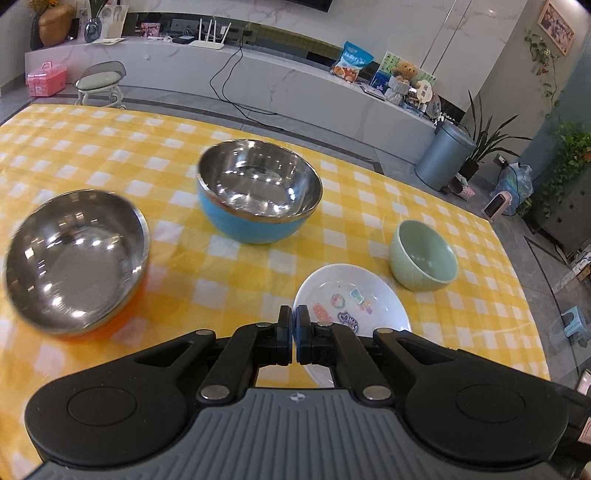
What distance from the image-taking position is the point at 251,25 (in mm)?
1202

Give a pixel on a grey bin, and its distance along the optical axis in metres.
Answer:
(445, 155), 1.335 metres

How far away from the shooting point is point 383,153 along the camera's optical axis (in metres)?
1.557

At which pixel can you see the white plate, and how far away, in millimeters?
(351, 307), 181 millimeters

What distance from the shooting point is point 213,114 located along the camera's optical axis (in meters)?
1.228

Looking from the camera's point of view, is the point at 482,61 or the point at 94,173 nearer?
the point at 94,173

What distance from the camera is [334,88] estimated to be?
1300 mm

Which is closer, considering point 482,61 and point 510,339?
point 510,339

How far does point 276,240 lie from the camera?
263mm

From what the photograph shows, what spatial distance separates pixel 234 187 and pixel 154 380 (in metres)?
0.239

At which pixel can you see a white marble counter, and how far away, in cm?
(296, 85), 129.5 cm

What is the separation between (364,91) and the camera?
1.348 metres

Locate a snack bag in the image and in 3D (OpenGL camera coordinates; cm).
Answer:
[351,61], at (32.3, 108.4, -132.6)

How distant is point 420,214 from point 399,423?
447 mm

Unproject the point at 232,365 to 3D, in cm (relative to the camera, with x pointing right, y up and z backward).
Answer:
(-1.8, -3.4, -7.2)

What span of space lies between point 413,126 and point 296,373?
1.610m

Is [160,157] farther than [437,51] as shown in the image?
No

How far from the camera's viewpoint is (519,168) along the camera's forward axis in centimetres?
158.4

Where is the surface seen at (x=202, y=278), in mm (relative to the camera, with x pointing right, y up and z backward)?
(-85, -28, -241)

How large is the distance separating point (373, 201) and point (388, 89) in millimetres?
1387

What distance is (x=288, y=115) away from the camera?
1431 mm
